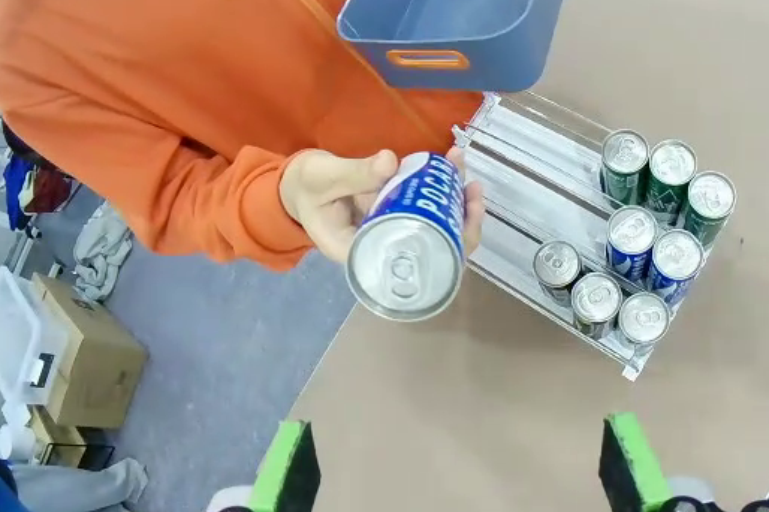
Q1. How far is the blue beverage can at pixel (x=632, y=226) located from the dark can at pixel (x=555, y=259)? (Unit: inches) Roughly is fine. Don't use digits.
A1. three inches

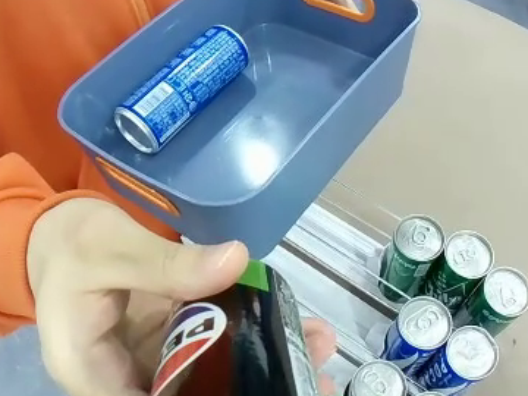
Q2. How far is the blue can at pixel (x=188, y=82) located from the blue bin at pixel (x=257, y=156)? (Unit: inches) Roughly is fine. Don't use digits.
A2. three inches

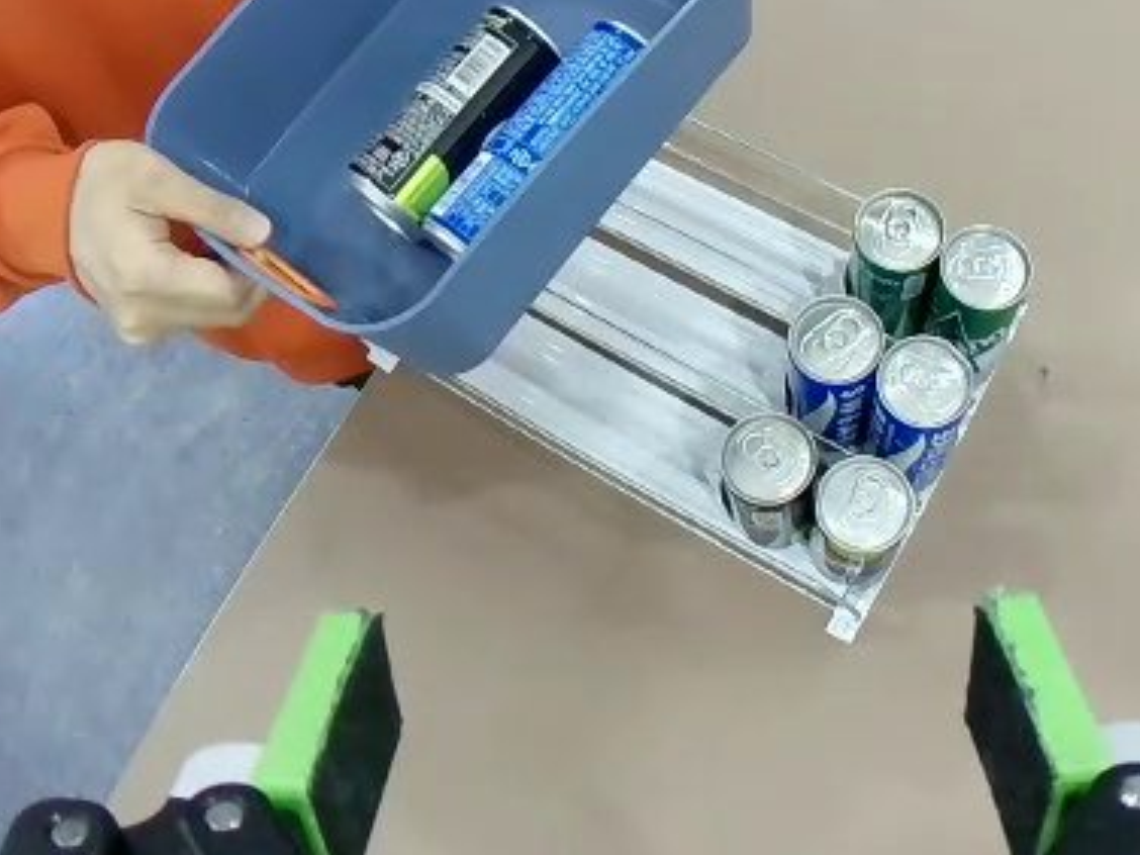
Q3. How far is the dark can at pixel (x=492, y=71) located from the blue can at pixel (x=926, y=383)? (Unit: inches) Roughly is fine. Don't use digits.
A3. eleven inches

